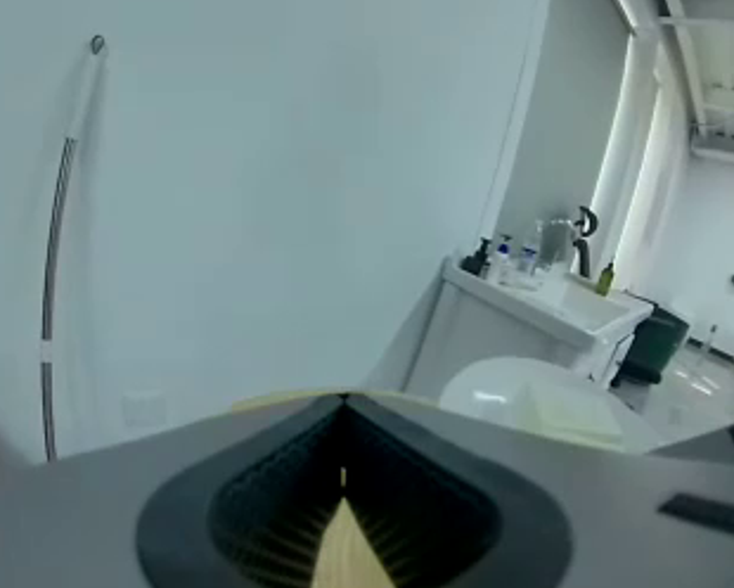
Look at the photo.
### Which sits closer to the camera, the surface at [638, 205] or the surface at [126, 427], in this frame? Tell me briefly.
The surface at [126, 427] is closest.

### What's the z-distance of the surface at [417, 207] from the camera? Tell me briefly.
Roughly 92.1cm.

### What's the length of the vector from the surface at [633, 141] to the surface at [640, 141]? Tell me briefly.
That's roughly 31.3cm.

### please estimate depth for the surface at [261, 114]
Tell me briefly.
I'd say 58.5cm.

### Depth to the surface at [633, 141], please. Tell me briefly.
The depth is 201.9cm.

